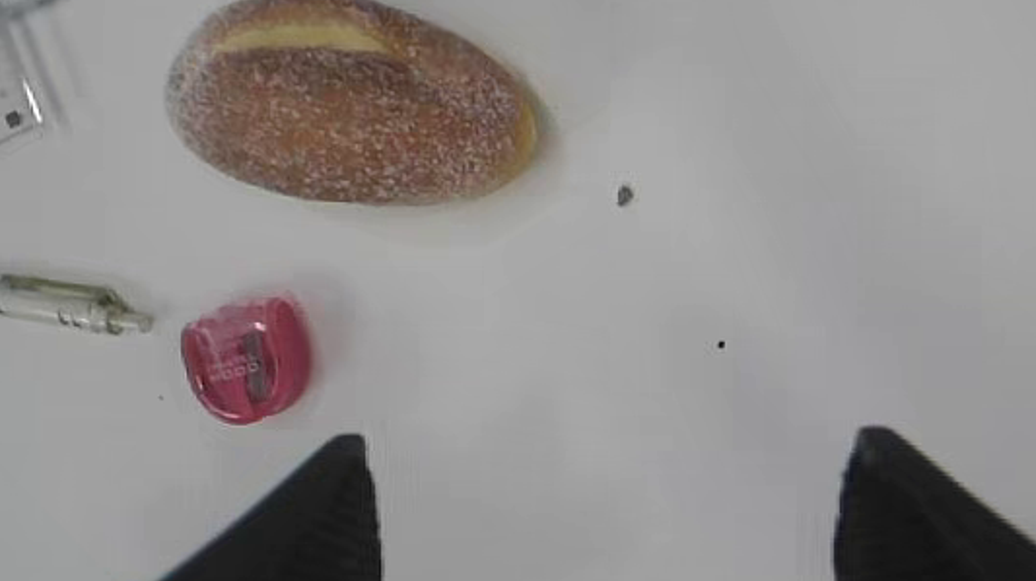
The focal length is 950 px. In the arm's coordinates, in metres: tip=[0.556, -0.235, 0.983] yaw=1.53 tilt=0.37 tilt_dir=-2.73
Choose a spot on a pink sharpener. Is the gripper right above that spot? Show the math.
Pink sharpener: pixel (247, 352)
Where the gripper would land: (691, 280)
Error right in the image ≈ -0.146 m
Error up in the image ≈ -0.024 m
Image right, in the arm's axes = (cos(yaw), sin(yaw)) = (cos(1.53), sin(1.53)) = (0.041, 0.999)
Image up, in the arm's axes = (-sin(yaw), cos(yaw)) = (-0.999, 0.041)
Move = error right × image right + error up × image up = -0.146 × (0.041, 0.999) + (-0.024) × (-0.999, 0.041) = (0.018, -0.147) m
Goal = tip + move = (0.556, -0.235) + (0.018, -0.147) = (0.574, -0.382) m
Length of the move = √(0.018² + (-0.147)²) = 0.148 m
Lined up (within 0.02 m)? 0.148 ≥ 0.02, so no
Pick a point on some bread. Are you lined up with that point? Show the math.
Bread: pixel (321, 96)
Where the gripper would land: (691, 280)
Error right in the image ≈ -0.099 m
Error up in the image ≈ 0.057 m
Image right, in the arm's axes = (cos(yaw), sin(yaw)) = (cos(1.53), sin(1.53)) = (0.041, 0.999)
Image up, in the arm's axes = (-sin(yaw), cos(yaw)) = (-0.999, 0.041)
Move = error right × image right + error up × image up = -0.099 × (0.041, 0.999) + 0.057 × (-0.999, 0.041) = (-0.061, -0.097) m
Goal = tip + move = (0.556, -0.235) + (-0.061, -0.097) = (0.495, -0.332) m
Length of the move = √((-0.061)² + (-0.097)²) = 0.115 m
Lined up (within 0.02 m)? 0.115 ≥ 0.02, so no
